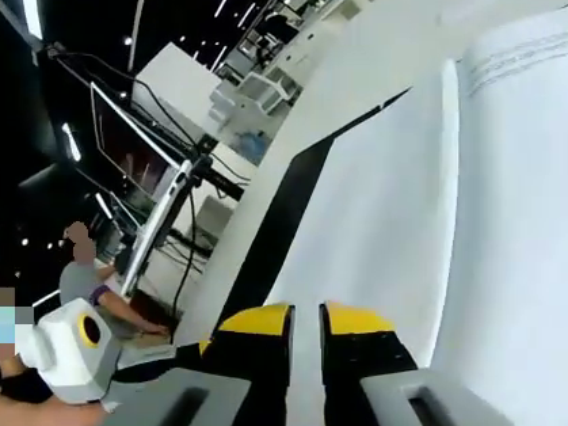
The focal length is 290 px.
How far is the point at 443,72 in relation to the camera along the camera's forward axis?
201 millimetres

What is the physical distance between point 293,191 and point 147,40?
451.6cm

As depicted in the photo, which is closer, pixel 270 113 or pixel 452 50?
pixel 452 50

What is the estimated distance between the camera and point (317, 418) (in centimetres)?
13.6

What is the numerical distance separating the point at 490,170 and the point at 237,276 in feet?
1.05

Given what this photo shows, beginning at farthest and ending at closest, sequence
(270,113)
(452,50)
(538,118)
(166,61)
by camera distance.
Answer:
1. (166,61)
2. (270,113)
3. (452,50)
4. (538,118)

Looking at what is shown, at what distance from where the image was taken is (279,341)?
0.271ft

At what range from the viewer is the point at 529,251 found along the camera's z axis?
3.39 inches

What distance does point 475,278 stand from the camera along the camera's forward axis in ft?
0.35

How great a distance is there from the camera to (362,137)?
28.7 cm

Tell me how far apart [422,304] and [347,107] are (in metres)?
0.33

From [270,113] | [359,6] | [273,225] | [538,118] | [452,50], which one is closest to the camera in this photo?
[538,118]

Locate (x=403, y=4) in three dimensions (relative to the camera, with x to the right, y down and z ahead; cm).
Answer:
(25.2, -43.9, 45.2)

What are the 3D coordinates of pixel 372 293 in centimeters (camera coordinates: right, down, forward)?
(5.2, 4.9, 16.2)

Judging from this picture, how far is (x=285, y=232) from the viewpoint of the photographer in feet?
1.06

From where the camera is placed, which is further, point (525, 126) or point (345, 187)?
point (345, 187)

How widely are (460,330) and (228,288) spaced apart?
0.32 m

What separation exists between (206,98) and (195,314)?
4.11m

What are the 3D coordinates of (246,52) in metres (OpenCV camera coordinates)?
(-0.732, -2.901, 4.600)

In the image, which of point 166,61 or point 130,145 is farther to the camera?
point 166,61

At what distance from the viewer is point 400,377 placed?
68 mm

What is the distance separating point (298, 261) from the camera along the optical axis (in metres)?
0.26

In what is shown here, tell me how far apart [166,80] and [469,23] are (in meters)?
4.52
